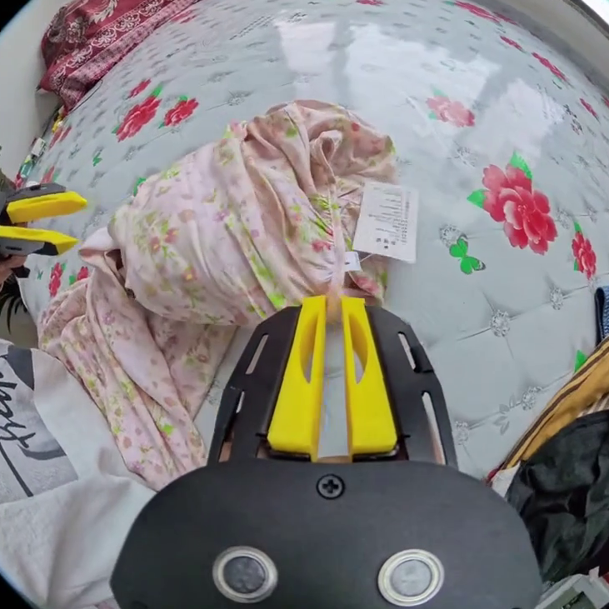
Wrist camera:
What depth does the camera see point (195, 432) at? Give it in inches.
10 inches
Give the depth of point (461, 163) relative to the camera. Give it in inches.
9 inches
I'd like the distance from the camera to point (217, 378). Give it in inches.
10 inches
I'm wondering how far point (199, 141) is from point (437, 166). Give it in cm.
36 centimetres
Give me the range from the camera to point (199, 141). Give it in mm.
307 millimetres
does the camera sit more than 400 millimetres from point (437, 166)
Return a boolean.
false
